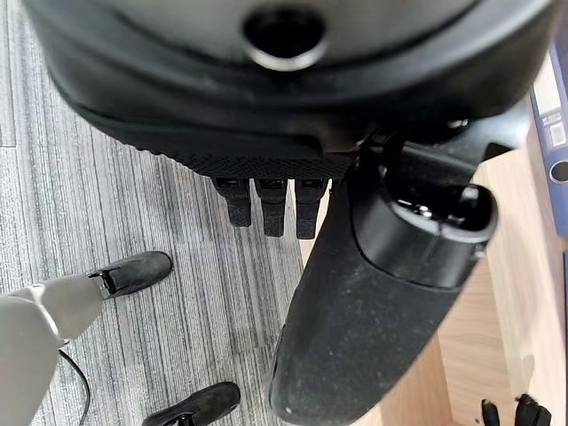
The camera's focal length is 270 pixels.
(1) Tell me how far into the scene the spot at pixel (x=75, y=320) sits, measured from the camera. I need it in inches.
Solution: Looks like 14.2 in.
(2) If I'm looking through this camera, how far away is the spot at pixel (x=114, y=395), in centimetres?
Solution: That's 52.8 cm.
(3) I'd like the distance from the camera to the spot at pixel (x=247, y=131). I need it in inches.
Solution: That's 2.5 in.
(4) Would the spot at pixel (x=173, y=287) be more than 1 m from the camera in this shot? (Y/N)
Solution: N.
